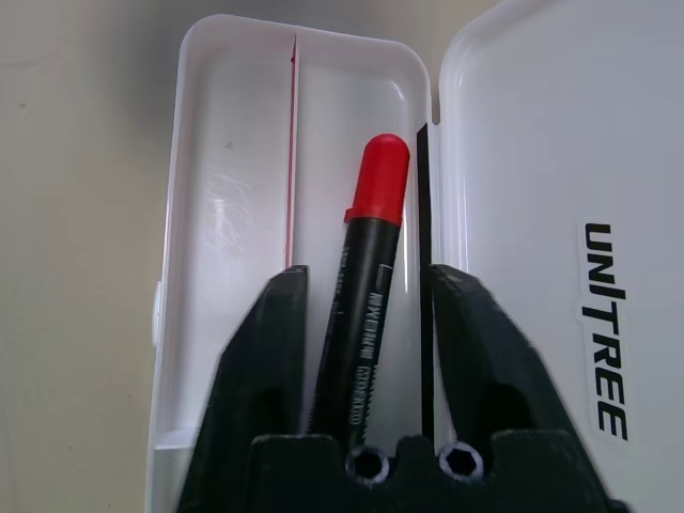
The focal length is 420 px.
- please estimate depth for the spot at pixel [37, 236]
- 13.3 centimetres
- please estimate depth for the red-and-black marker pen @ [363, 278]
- 12.6 centimetres
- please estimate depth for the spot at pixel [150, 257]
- 13.8 centimetres
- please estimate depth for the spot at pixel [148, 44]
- 14.7 centimetres
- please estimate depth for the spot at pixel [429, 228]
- 14.4 centimetres
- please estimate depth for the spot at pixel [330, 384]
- 11.9 centimetres
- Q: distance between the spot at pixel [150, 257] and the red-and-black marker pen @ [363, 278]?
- 7.1 centimetres
